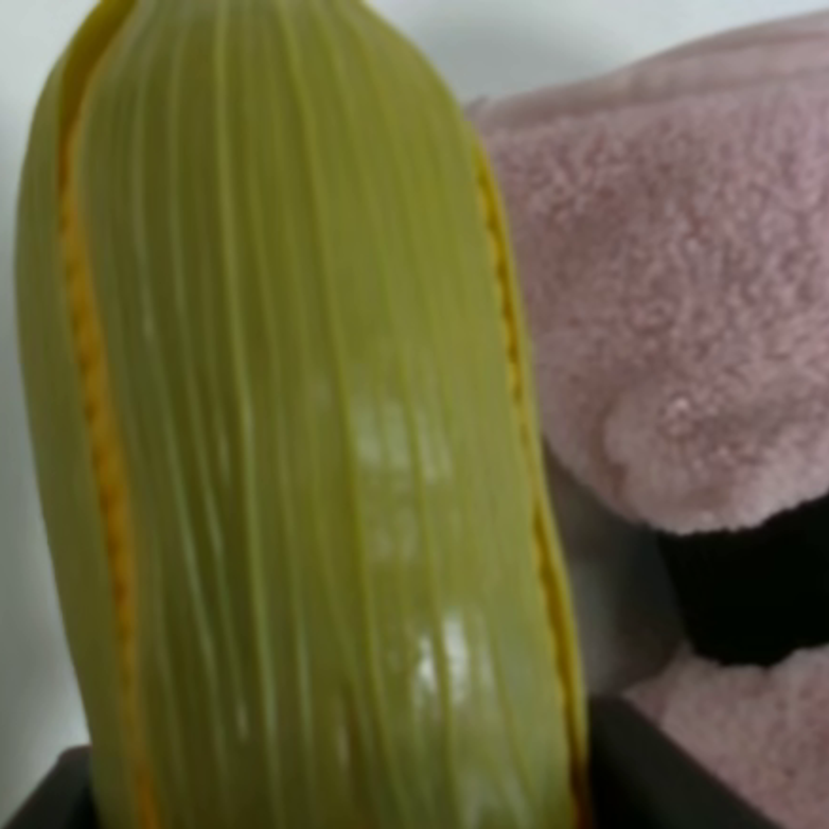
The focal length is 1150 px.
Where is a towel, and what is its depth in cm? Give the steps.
Position in the image: (731, 207)
Endpoints: (706, 43), (808, 501)
Apparent span = sqrt((808 - 706)^2 + (501 - 43)^2) = 469 px
Real span: about 7.6 cm
Depth = focal length * real span / apparent span = 1150 * 7.6 / 469 = 18.6 cm
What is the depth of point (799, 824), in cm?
18.1
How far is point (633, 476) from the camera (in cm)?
19.2
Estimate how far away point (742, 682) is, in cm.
19.9
